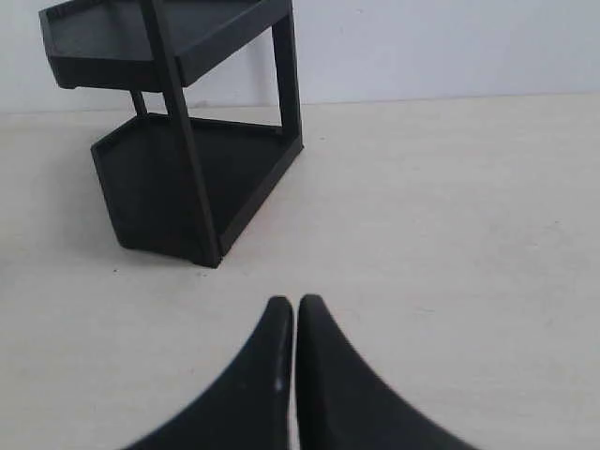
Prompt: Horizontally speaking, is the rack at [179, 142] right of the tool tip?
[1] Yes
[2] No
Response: 2

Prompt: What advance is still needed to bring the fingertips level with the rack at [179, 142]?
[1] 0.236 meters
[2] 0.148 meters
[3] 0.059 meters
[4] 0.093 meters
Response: 1

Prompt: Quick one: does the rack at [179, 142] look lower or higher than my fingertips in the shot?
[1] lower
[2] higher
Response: 2

